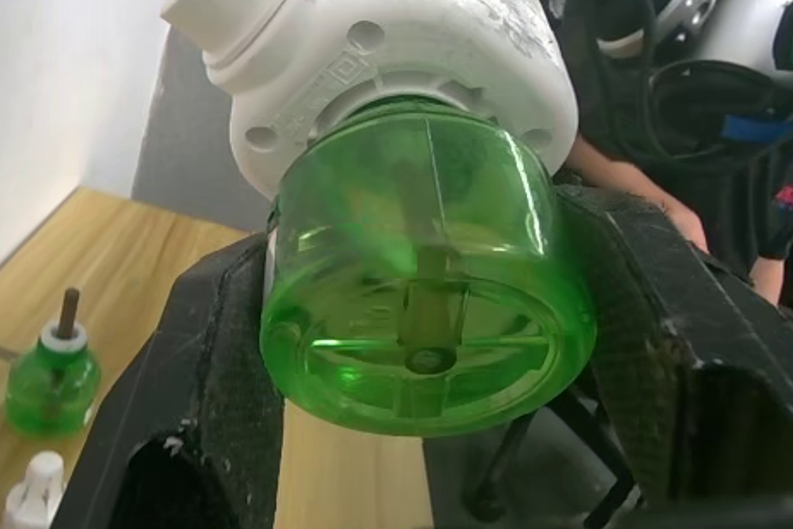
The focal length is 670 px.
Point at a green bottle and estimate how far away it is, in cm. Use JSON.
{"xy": [428, 303], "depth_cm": 8.3}
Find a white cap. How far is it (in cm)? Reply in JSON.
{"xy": [31, 504], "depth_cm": 28.7}
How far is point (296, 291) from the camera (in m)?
0.079
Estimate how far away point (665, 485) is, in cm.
6.7
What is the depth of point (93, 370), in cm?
35.2
